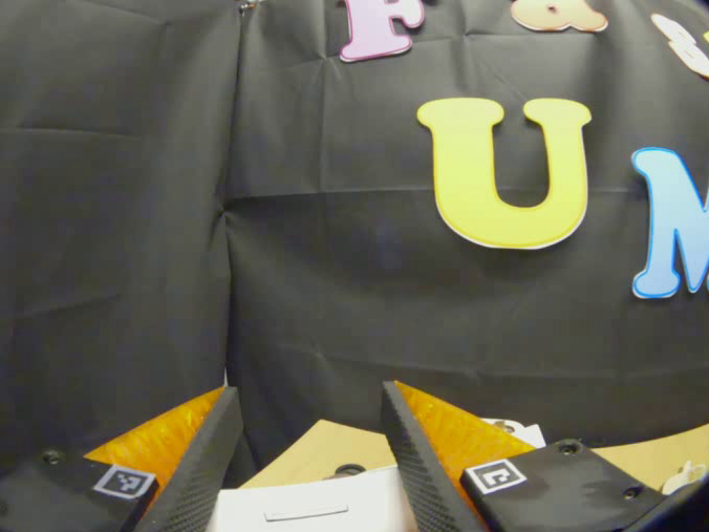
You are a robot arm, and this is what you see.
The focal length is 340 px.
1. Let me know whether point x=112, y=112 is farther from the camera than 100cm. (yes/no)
No.
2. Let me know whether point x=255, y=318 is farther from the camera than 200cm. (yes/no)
No.
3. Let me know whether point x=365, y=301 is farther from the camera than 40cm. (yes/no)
Yes.
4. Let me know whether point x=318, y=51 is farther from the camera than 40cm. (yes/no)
Yes.
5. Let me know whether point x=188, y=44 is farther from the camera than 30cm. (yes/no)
Yes.
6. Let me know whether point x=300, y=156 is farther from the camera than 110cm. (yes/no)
No.
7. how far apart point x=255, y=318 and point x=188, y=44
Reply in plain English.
roughly 87.3cm
